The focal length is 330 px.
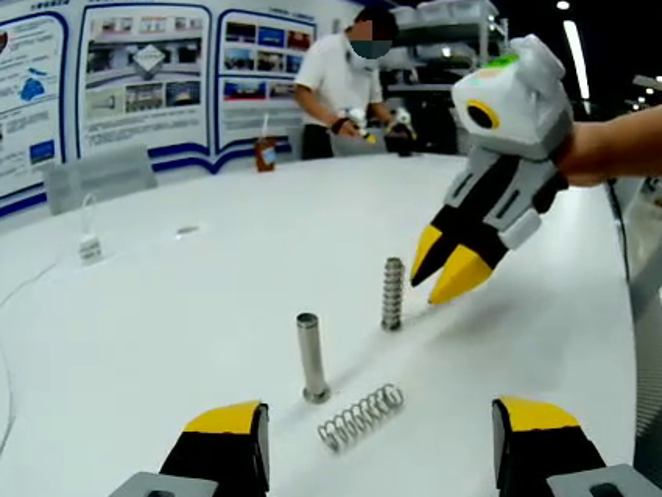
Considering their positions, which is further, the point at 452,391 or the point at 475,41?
the point at 475,41

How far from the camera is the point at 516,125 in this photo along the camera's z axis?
179 mm

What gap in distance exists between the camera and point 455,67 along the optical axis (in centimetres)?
253.1

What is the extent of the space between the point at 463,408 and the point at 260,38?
9.054ft

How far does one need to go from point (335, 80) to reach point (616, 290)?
4.654ft

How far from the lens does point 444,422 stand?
16.3cm

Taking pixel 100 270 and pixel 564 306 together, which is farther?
pixel 100 270

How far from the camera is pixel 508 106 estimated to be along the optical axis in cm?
17.3

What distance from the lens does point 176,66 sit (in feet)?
6.009

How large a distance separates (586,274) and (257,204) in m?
0.590

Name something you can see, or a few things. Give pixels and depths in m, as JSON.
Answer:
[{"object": "person", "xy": [349, 86], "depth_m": 1.412}, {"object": "bare metal pin", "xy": [312, 356], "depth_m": 0.174}, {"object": "loose spring", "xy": [360, 416], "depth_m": 0.172}]

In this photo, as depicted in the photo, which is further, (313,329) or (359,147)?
(359,147)

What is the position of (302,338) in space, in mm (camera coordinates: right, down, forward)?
(-15, 48, 170)

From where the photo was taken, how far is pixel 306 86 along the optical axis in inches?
53.97

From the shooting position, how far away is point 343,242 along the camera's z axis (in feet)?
1.447

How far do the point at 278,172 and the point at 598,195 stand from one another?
108.5cm

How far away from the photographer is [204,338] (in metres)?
0.248

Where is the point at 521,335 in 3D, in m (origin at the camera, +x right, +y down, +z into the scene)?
(0.153, 0.072, 0.230)
